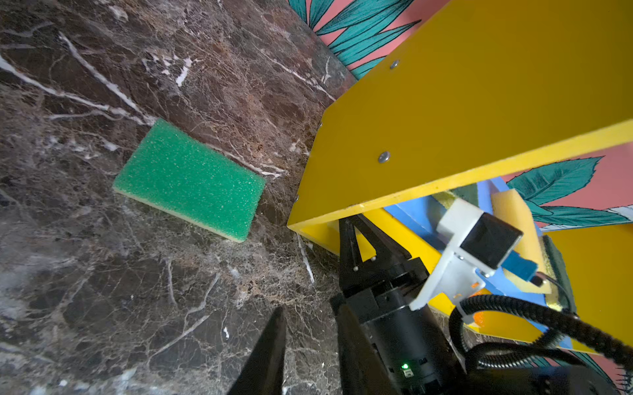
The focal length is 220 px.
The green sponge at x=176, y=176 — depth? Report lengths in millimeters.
Its depth is about 198 millimeters.
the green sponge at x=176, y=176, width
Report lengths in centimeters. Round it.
Best guess: 7 centimeters.
